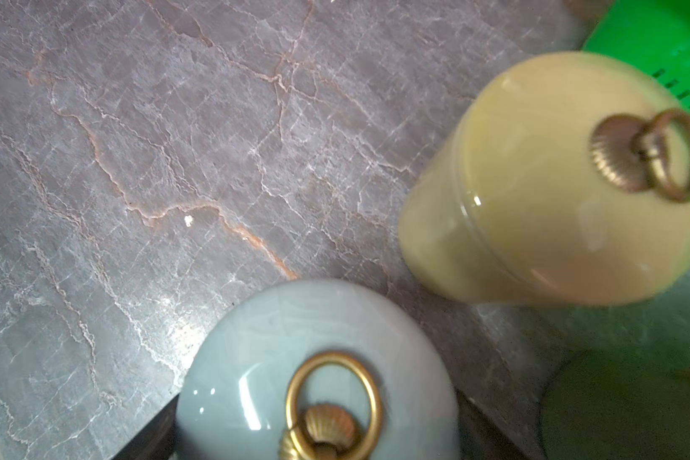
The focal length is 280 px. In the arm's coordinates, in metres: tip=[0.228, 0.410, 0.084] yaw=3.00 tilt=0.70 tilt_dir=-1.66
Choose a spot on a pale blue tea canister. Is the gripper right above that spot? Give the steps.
Pale blue tea canister: at (307, 392)
Going straight down, the gripper lands at: (315, 409)
Offset right in the picture ≈ 0.000 m
Offset up in the picture ≈ 0.012 m
Picture right, in the arm's axes = (cos(yaw), sin(yaw)) = (cos(3.00), sin(3.00)) = (-0.990, 0.141)
Picture up, in the arm's axes = (-sin(yaw), cos(yaw)) = (-0.141, -0.990)
Move = offset right × picture right + offset up × picture up = 0.000 × (-0.990, 0.141) + 0.012 × (-0.141, -0.990) = (-0.002, -0.012) m
New position = tip + move = (0.228, 0.410) + (-0.002, -0.012) = (0.226, 0.398) m
Distance to move = √((-0.002)² + (-0.012)²) = 0.012 m
Lined up (within 0.02 m)? 0.012 < 0.02, so yes
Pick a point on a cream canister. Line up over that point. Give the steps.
Cream canister: at (548, 196)
Going straight down, the gripper lands at: (315, 409)
Offset right in the picture ≈ 0.068 m
Offset up in the picture ≈ 0.060 m
Picture right, in the arm's axes = (cos(yaw), sin(yaw)) = (cos(3.00), sin(3.00)) = (-0.990, 0.141)
Picture up, in the arm's axes = (-sin(yaw), cos(yaw)) = (-0.141, -0.990)
Move = offset right × picture right + offset up × picture up = 0.068 × (-0.990, 0.141) + 0.060 × (-0.141, -0.990) = (-0.076, -0.050) m
New position = tip + move = (0.228, 0.410) + (-0.076, -0.050) = (0.152, 0.360) m
Distance to move = √((-0.076)² + (-0.050)²) = 0.091 m
Lined up to begin with (within 0.02 m)? 0.091 ≥ 0.02, so no
